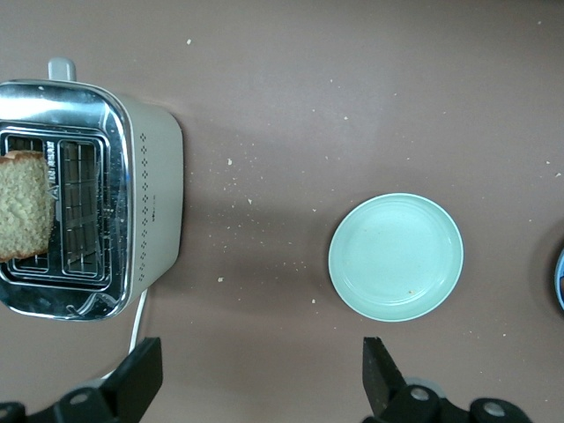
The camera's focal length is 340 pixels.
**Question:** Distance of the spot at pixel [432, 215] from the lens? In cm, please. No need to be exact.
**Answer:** Around 50cm.

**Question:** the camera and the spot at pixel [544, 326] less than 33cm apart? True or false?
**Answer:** False.

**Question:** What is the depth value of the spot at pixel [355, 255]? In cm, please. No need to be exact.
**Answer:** 52cm, roughly.

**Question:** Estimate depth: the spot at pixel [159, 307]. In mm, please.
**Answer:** Its depth is about 556mm.

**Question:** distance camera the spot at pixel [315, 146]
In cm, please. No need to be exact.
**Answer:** I'd say 50cm.

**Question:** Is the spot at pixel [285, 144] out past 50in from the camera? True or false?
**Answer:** False.

